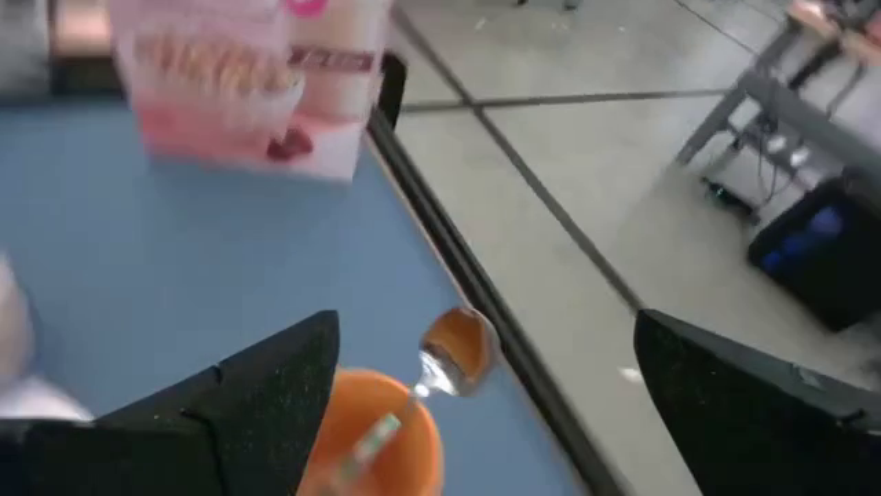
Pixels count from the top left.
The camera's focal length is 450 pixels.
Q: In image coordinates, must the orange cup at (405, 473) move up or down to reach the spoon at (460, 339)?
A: Up.
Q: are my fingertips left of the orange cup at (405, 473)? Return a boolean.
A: False
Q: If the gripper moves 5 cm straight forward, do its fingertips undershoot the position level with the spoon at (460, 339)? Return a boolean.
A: True
